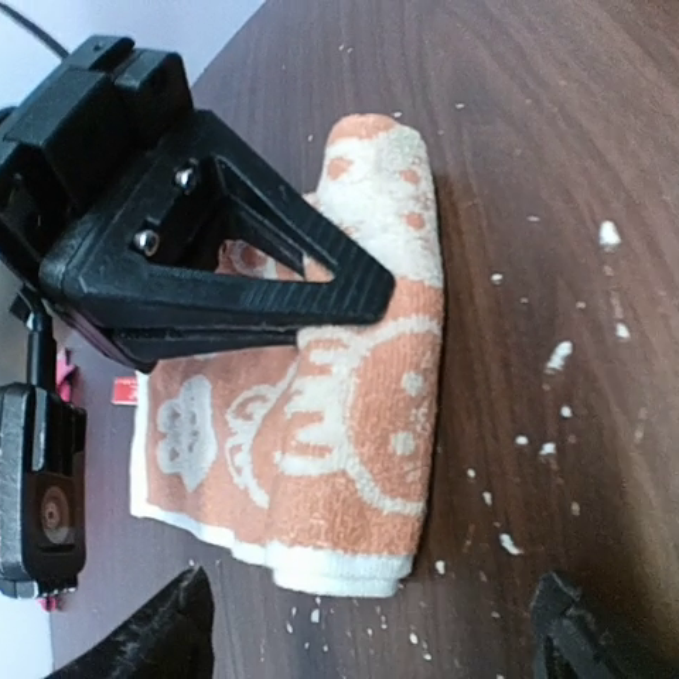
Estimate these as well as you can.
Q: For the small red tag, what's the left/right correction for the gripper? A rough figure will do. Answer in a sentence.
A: I need to move sideways to line up with the small red tag, and the move is 7 inches to the left.
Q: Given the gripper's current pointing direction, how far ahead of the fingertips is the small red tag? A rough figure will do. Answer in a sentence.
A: Along where the gripper points, the separation between its tips and the small red tag is 9 inches.
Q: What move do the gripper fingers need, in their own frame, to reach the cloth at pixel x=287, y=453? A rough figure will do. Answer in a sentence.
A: To land the fingertips on the cloth at pixel x=287, y=453, translate the gripper 1 inch to the left, 1 inch up and 1 inch forward.
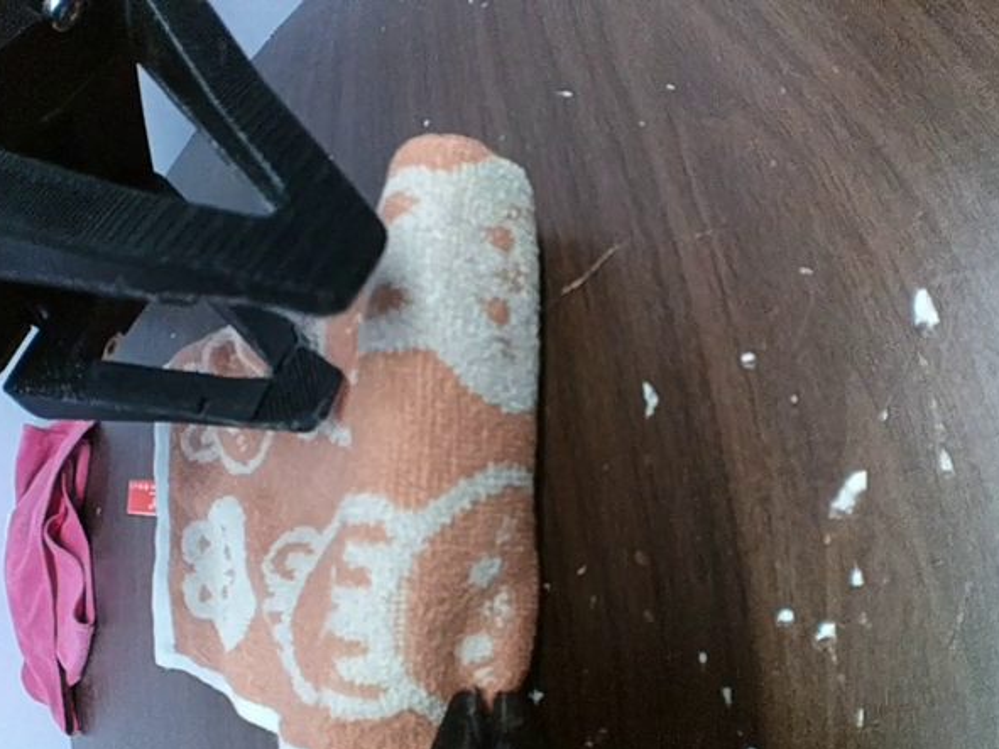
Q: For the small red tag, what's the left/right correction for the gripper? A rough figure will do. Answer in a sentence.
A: I need to move sideways to line up with the small red tag, and the move is 8 inches to the left.
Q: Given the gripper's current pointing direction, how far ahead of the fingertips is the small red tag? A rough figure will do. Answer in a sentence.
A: Along where the gripper points, the separation between its tips and the small red tag is 7 inches.
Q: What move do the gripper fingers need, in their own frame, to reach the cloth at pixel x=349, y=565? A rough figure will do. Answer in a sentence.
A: To land the fingertips on the cloth at pixel x=349, y=565, translate the gripper 1 inch to the left, 1 inch up and 0 inches forward.
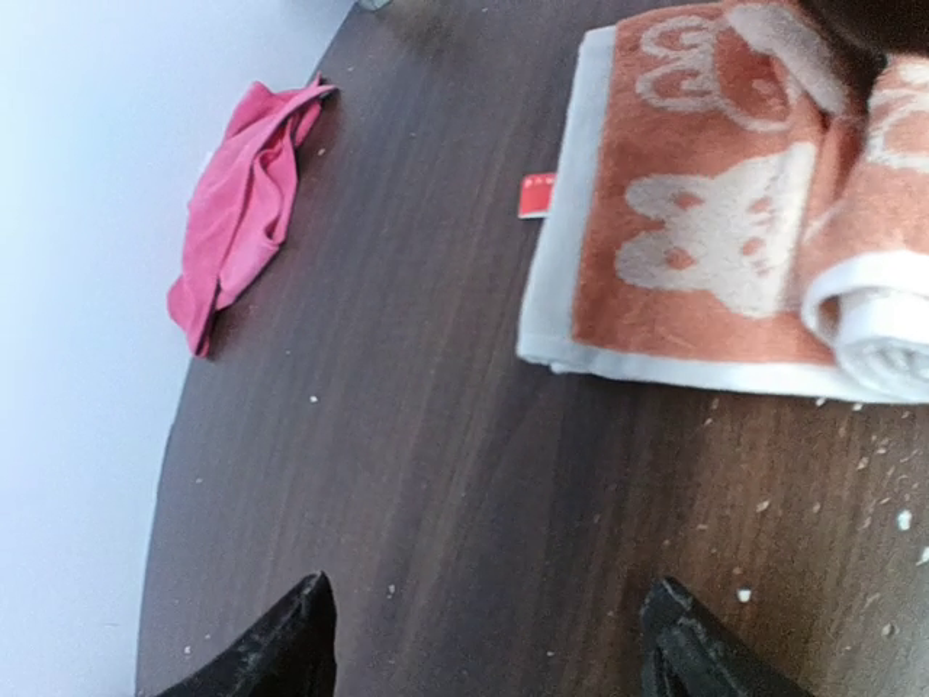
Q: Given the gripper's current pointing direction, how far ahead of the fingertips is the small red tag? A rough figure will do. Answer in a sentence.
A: Along where the gripper points, the separation between its tips and the small red tag is 5 inches.
